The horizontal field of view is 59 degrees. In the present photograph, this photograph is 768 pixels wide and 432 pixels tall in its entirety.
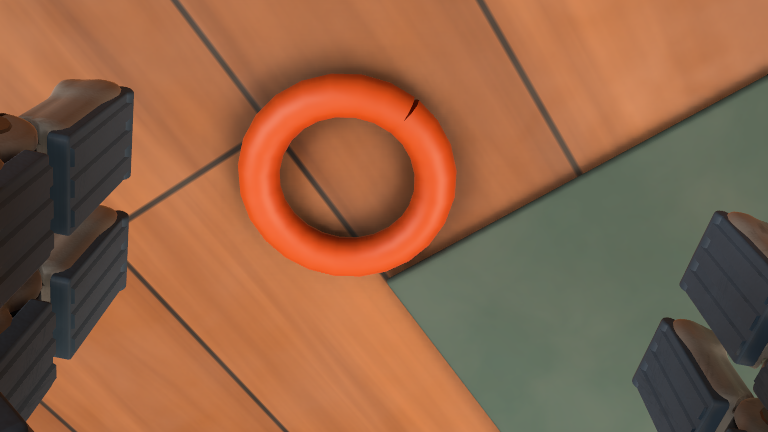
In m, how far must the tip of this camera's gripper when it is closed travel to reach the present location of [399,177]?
0.122

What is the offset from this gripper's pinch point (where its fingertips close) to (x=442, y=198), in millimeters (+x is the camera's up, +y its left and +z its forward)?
(13, -17, 107)

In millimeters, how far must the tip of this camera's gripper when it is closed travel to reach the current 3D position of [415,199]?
112

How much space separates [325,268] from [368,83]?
77mm

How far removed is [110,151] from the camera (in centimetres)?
12.7

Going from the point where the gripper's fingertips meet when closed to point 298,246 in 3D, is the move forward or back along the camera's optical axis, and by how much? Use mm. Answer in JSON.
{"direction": "forward", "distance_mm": 118}

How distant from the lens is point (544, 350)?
0.300 meters

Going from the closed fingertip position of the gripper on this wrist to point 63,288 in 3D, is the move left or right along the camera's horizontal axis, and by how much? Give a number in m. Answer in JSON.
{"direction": "left", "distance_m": 0.063}

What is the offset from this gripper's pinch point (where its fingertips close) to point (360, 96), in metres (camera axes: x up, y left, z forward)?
(0.049, 0.013, 0.089)

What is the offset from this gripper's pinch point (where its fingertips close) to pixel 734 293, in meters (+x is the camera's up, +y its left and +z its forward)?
(-0.008, -0.062, -0.020)

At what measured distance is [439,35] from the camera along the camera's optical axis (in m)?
0.244

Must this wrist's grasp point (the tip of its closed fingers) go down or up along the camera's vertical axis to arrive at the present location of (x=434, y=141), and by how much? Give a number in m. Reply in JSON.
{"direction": "up", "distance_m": 0.034}

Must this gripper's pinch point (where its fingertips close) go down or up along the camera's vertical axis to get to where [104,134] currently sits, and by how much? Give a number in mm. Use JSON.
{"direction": "up", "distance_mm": 22}

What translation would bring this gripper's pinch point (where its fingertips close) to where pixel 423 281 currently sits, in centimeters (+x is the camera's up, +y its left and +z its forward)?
(-2.0, -1.1, 13.6)

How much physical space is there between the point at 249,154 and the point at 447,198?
0.247 feet

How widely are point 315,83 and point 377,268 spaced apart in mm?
77

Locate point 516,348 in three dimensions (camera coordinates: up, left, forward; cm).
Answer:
(-5.8, -5.8, 30.0)

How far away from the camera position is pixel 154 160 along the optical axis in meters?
0.269

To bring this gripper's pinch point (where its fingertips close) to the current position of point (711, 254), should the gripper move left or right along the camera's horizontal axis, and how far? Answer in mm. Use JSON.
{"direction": "right", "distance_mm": 62}

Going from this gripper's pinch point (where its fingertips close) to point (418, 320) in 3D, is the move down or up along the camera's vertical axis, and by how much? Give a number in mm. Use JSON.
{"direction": "down", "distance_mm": 38}
